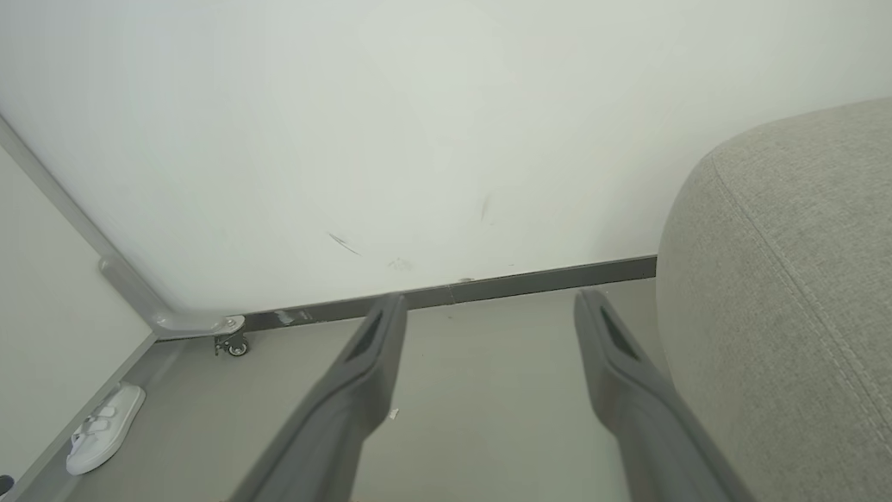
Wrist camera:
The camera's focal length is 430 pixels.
The white slipper at pixel (104, 417) is roughly 74 mm across.
The direct distance between the white slipper at pixel (104, 417) and the seat at pixel (845, 283) works out to 1017 mm.
Seen from the camera, the seat at pixel (845, 283) lies at a depth of 209 mm.
